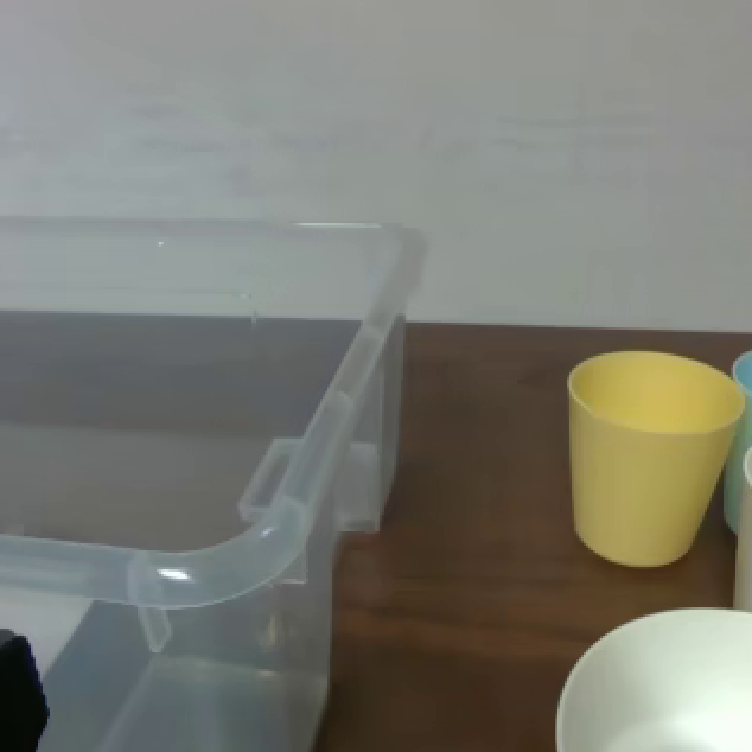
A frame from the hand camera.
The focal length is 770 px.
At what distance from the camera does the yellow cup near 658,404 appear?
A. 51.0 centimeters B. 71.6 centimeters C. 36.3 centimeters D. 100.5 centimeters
C.
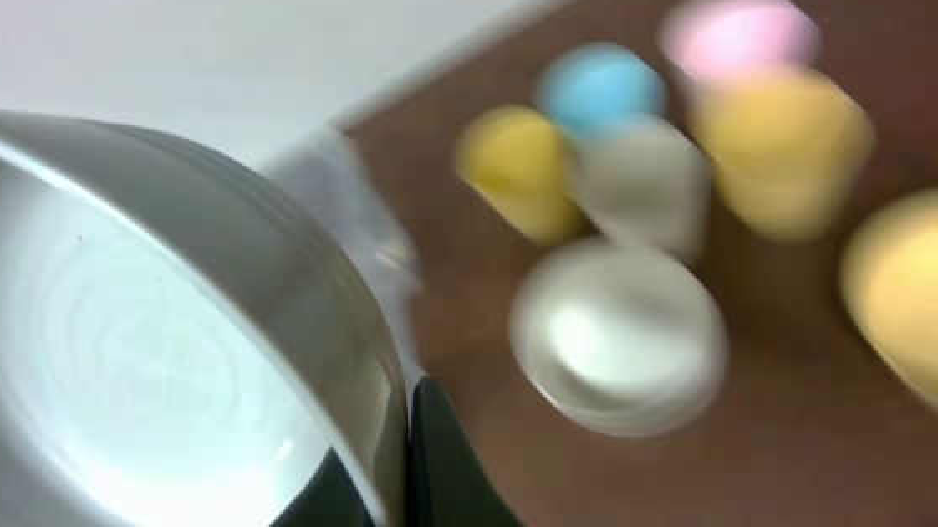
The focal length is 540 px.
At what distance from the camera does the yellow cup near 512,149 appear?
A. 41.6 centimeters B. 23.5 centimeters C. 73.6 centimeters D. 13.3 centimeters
A.
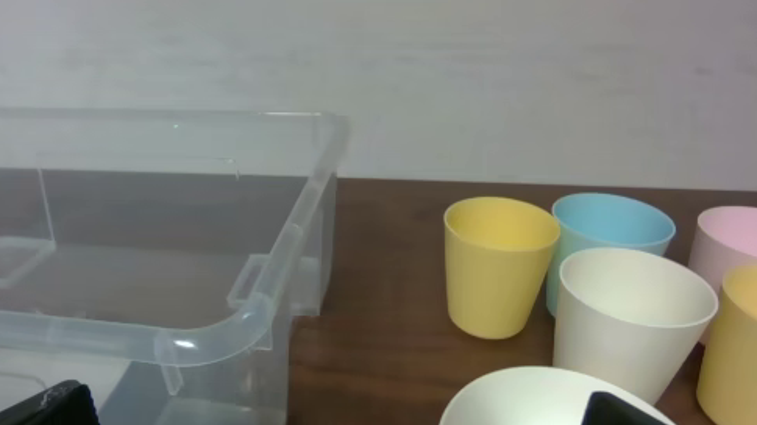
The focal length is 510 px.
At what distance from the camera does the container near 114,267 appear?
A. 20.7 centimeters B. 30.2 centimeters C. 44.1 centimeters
C.
